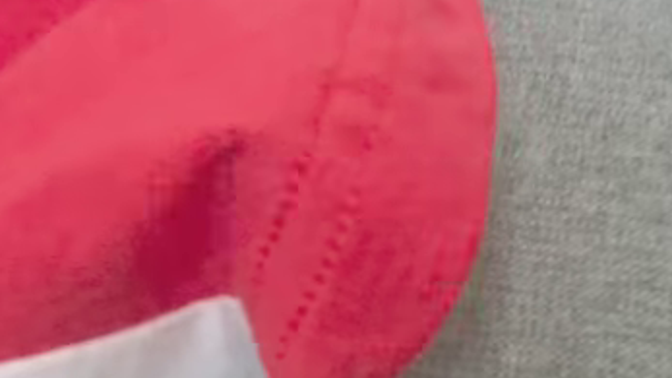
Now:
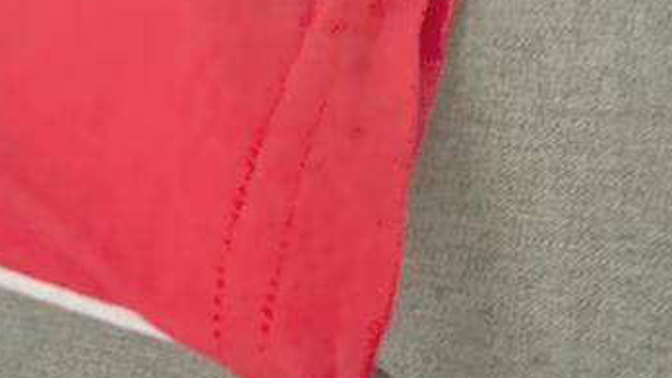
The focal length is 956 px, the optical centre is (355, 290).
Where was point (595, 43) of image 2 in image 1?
out of view
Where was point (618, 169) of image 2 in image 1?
out of view
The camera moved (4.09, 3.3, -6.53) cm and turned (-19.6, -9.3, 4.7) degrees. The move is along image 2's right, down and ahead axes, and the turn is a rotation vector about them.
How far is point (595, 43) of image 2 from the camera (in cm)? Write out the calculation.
Match in image 1: out of view, so can't triangulate
Estimated depth ≈ 16.0 cm
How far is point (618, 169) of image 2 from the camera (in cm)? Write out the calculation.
Match in image 1: out of view, so can't triangulate
Estimated depth ≈ 15.4 cm
